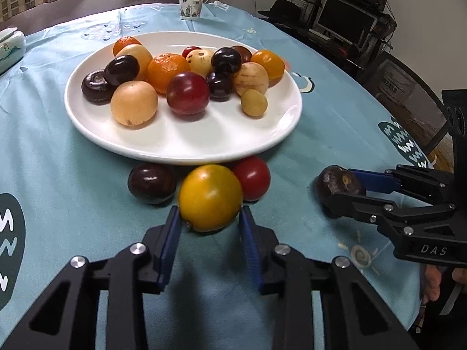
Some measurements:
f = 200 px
[request] depth from camera for the red tomato at (x=252, y=178)
Reply in plain English.
[reply] The range from the camera to the red tomato at (x=252, y=178) is 13.1 centimetres.
[request] I'm curious how wide the dark plum is. Reply in plain English.
[reply] The physical width of the dark plum comes out to 3.1 centimetres.
[request] What's the distance from my viewpoint to the white plate? Reply in plain English.
[reply] The depth at the white plate is 16.4 centimetres.
